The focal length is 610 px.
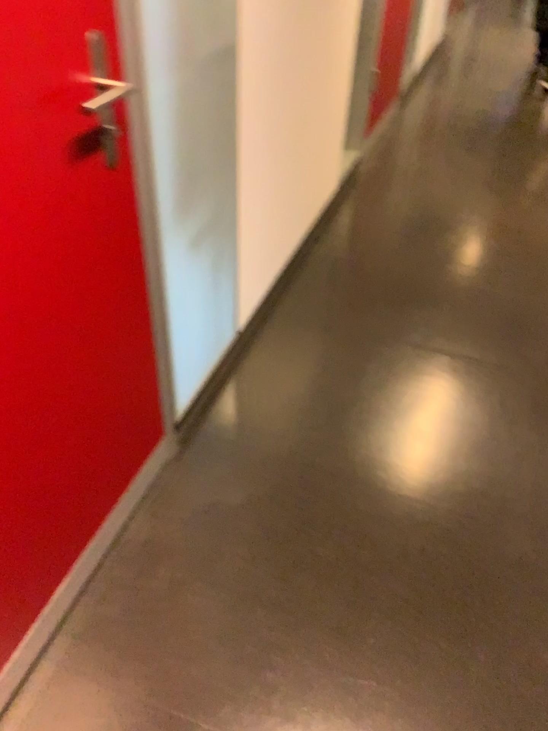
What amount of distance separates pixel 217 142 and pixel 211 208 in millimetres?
171

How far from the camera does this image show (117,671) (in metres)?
1.34

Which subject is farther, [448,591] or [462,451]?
[462,451]

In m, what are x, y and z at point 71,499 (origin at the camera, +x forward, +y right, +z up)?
(1.32, -0.43, -0.31)

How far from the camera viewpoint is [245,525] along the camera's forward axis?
1.63 m

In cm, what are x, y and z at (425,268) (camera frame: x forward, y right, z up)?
(265, 66, 39)

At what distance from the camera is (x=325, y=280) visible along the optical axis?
2.56 m

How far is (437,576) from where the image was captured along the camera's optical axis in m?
1.54

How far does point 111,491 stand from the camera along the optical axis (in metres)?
1.51

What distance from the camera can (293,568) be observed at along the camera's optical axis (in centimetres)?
154

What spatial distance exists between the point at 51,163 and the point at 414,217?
2.32m

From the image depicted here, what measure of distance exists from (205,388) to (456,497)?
83 cm

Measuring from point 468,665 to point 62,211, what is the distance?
128cm

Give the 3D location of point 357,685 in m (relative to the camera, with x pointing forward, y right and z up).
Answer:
(1.33, 0.18, -0.71)

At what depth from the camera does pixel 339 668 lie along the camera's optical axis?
1.36 meters

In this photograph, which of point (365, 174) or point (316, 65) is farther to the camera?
point (365, 174)

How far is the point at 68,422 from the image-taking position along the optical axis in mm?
1229

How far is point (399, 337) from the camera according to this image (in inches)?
89.6

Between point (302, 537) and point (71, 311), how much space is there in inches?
34.0

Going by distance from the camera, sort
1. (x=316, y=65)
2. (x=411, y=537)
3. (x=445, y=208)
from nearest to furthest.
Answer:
(x=411, y=537) → (x=316, y=65) → (x=445, y=208)

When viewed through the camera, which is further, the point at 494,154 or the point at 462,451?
the point at 494,154

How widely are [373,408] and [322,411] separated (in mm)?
169

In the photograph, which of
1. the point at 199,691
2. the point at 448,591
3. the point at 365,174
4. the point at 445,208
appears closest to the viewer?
the point at 199,691
